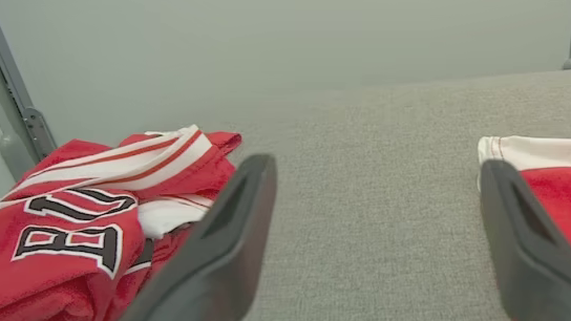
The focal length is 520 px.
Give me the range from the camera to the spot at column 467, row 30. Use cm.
around 82.7 centimeters
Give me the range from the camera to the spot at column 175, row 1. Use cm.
around 86.6 centimeters
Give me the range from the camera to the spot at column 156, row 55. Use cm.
around 91.9 centimeters
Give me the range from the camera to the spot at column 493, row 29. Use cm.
around 82.0 centimeters
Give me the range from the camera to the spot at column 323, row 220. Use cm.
around 33.1 centimeters
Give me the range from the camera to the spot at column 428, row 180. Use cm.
around 34.5 centimeters
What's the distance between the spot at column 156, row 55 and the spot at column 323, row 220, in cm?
around 67.4 centimeters
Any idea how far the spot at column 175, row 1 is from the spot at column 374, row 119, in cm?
around 54.1 centimeters
